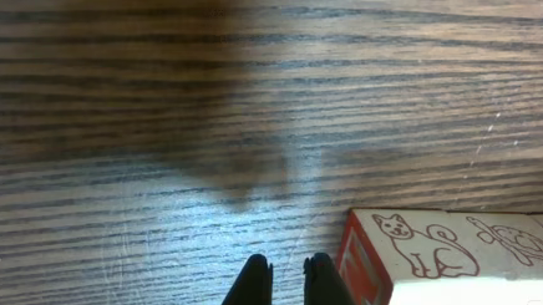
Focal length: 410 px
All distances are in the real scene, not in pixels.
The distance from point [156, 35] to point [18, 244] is 2.5 in.
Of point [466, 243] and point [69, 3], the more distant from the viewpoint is point [466, 243].
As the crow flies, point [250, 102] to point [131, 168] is 1.3 in.
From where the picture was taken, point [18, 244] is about 4.1 in away.
